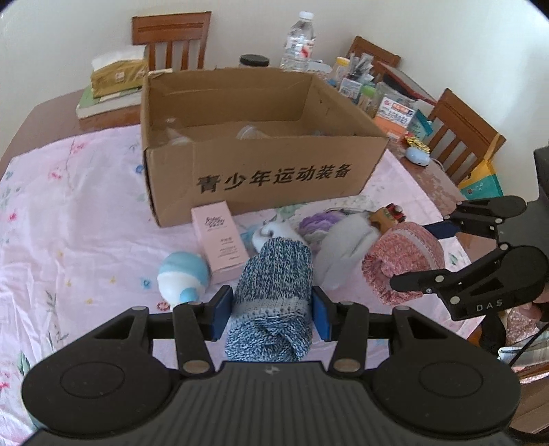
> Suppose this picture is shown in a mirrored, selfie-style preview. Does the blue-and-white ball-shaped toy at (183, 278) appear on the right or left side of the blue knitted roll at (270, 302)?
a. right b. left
a
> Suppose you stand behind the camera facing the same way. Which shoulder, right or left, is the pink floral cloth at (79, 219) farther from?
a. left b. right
b
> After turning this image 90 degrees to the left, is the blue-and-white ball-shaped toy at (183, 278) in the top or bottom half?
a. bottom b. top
a
